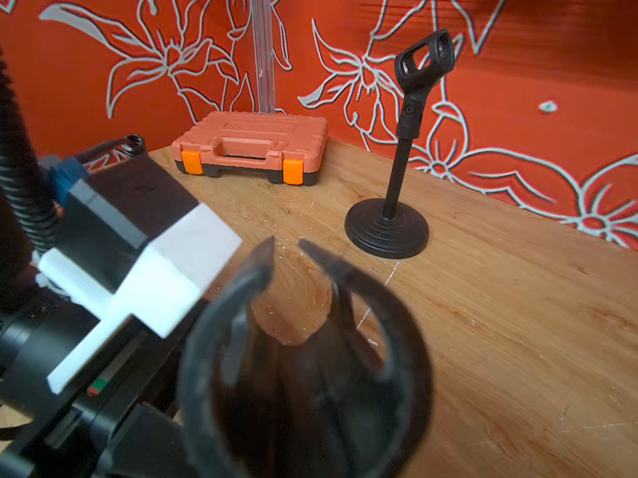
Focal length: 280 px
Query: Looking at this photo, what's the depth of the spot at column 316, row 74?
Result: Approx. 66.7 cm.
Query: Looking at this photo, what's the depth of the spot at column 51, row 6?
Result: Approx. 42.1 cm.
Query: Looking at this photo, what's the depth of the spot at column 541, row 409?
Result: Approx. 25.1 cm.
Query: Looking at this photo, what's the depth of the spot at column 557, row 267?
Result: Approx. 37.6 cm.
